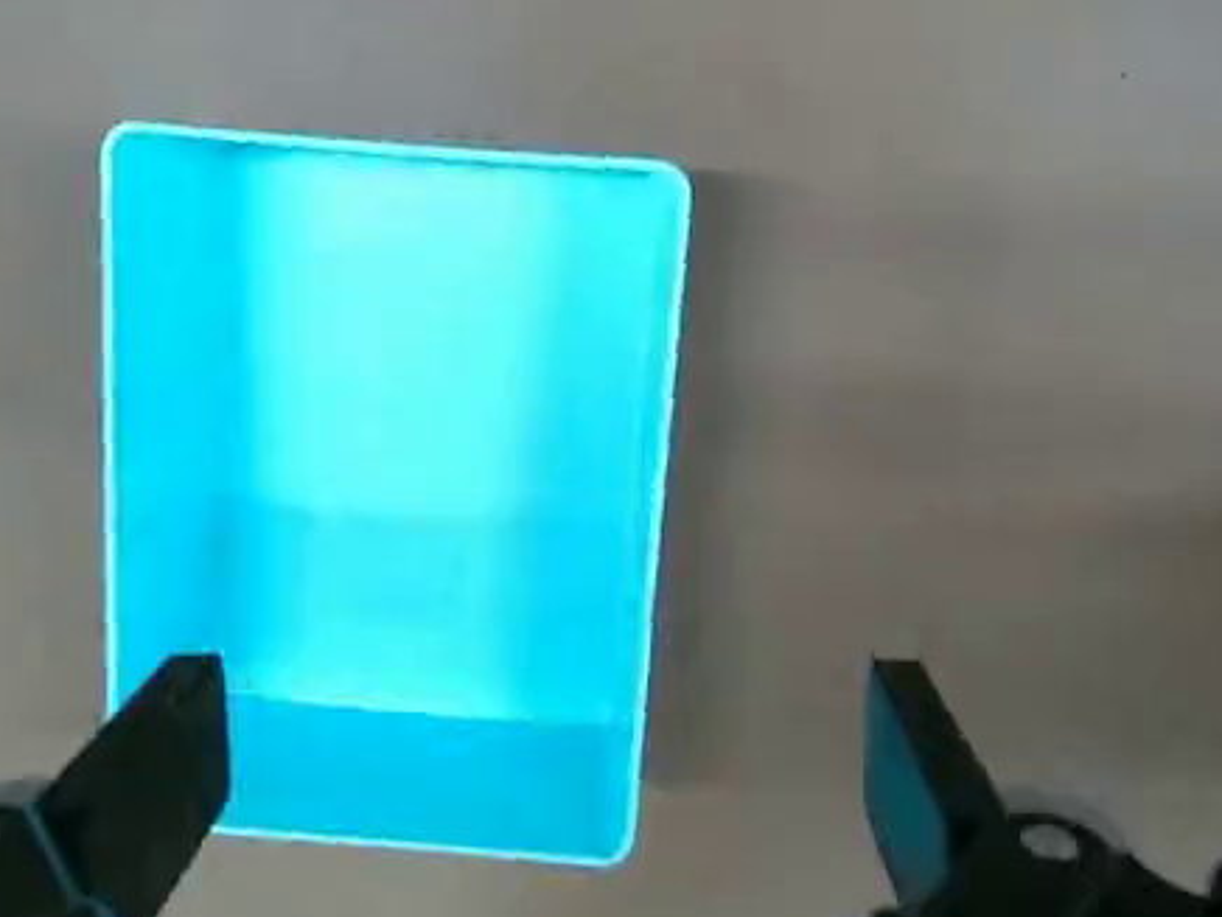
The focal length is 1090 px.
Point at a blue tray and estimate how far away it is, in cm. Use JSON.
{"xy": [390, 357], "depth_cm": 56.0}
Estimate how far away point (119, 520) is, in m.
0.474
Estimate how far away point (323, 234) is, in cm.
54.9
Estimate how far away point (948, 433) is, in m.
0.563
